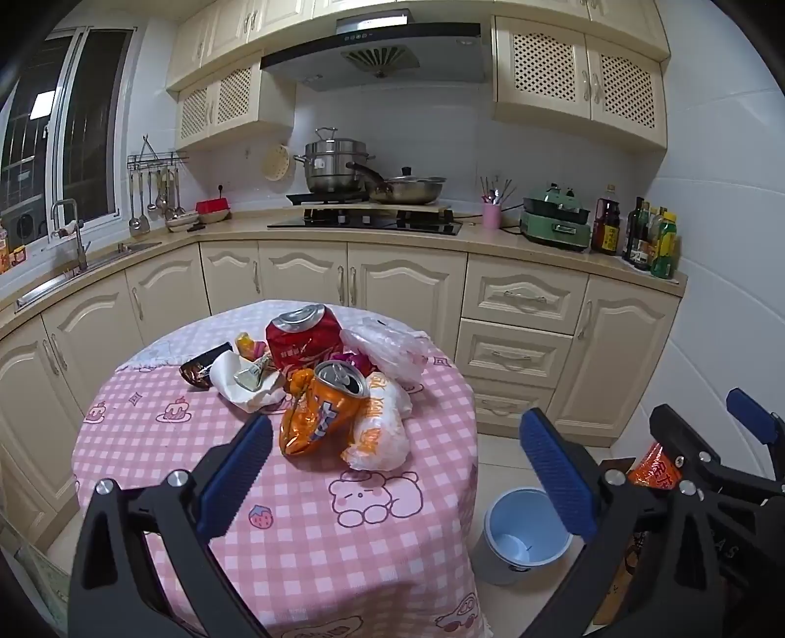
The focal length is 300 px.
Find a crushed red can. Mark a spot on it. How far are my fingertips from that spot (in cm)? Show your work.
Where the fingertips would meet: pixel (394, 407), depth ≈ 13.1 cm
Crushed red can: pixel (303, 337), depth ≈ 35.8 cm
Forward = object depth − fingertip depth = 35.8 − 13.1 = 22.7 cm
Right of the fingertips ≈ -11.1 cm
Down from the fingertips ≈ -2.3 cm
Distance = √(forward² + right² + down²) = √(22.7² + (-11.1)² + (-2.3)²) = 25.4 cm
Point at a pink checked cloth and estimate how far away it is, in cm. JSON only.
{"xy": [328, 550], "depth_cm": 18.5}
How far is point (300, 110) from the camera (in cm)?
133.4
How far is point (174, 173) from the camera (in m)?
1.363
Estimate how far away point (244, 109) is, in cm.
109.9
